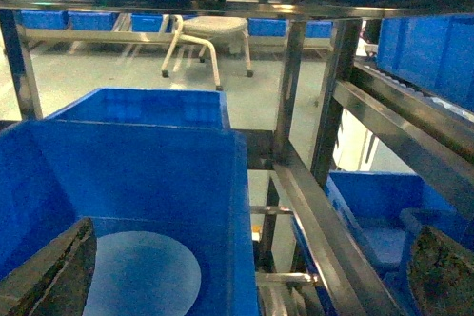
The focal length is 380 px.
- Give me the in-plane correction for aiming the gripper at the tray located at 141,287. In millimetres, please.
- left by 110 mm, then down by 323 mm
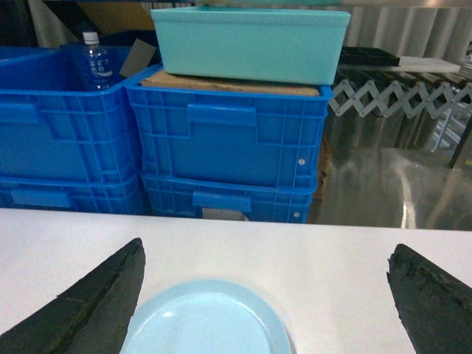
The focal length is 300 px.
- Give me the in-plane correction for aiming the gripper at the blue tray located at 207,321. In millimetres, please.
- left by 49 mm, then down by 241 mm
